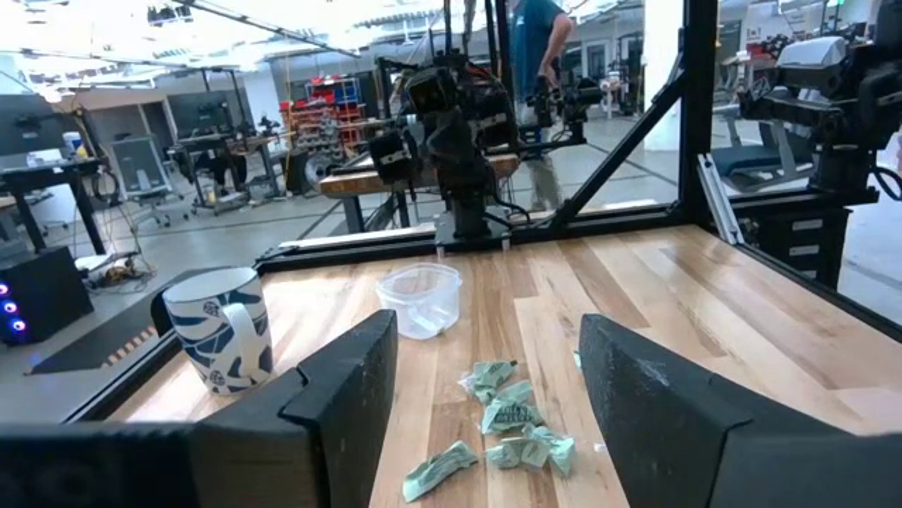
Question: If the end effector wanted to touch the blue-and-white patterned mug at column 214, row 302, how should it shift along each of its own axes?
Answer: left by 0.224 m / down by 0.119 m / forward by 0.268 m

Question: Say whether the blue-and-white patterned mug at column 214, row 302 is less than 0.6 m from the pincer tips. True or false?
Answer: true

